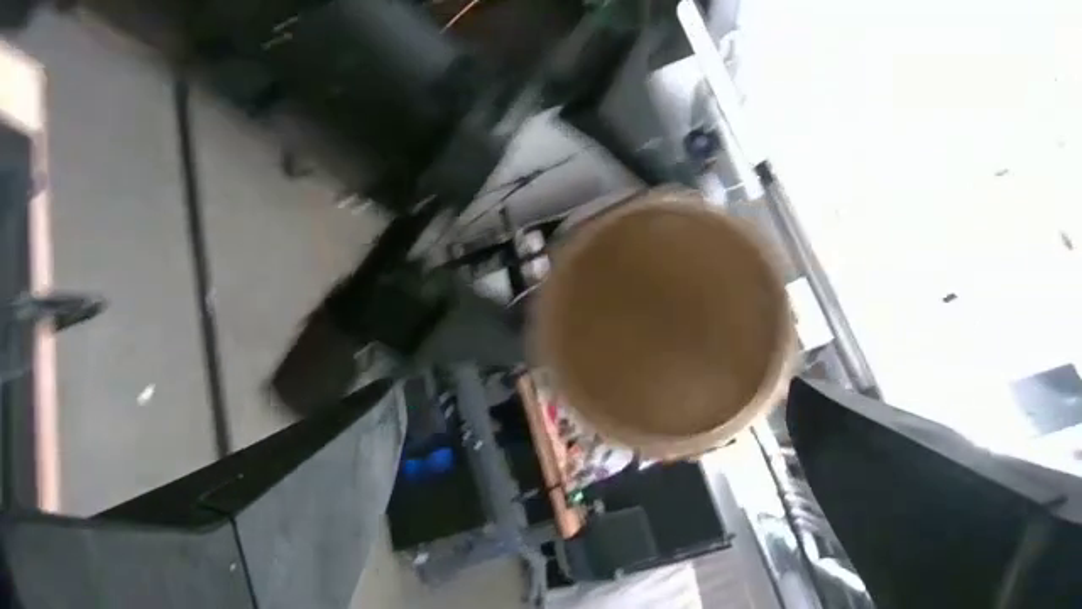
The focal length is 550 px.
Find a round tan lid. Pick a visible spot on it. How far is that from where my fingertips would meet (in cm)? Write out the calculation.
Where the fingertips would meet: at (604, 402), depth ≈ 10.9 cm
Round tan lid: at (663, 327), depth ≈ 12.6 cm
Ahead = object depth - fingertip depth = 12.6 - 10.9 = 1.7 cm
Right of the fingertips ≈ 1.5 cm
Down from the fingertips ≈ -1.4 cm
Straight-line distance = √(ahead² + right² + down²) = √(1.7² + 1.5² + (-1.4)²) = 2.7 cm
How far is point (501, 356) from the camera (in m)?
0.170
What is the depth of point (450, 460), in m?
2.808
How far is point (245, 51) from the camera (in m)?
0.129
